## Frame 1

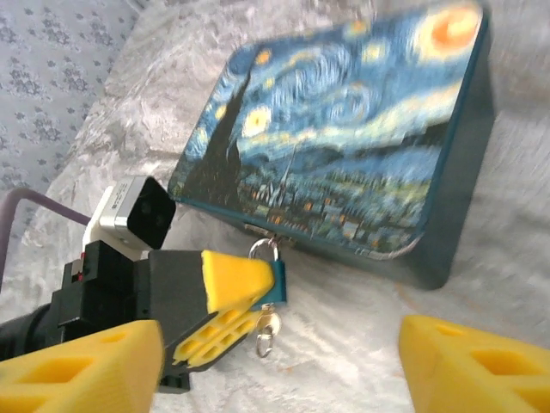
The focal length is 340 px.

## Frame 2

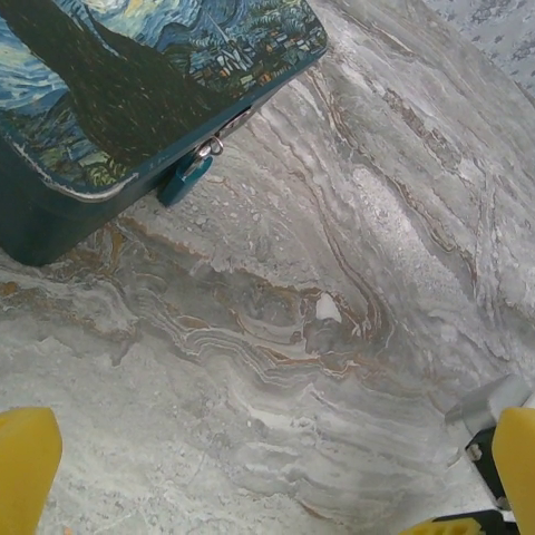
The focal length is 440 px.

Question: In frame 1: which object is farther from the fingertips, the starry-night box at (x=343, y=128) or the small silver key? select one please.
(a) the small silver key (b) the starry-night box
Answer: (a)

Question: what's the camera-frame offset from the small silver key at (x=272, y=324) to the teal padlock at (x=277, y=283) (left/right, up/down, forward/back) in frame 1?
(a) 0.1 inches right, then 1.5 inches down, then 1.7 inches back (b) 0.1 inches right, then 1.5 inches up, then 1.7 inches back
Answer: (b)

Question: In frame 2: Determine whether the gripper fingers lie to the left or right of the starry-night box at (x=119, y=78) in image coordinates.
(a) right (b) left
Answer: (a)

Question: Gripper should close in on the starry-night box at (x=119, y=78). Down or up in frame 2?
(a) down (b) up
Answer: (b)

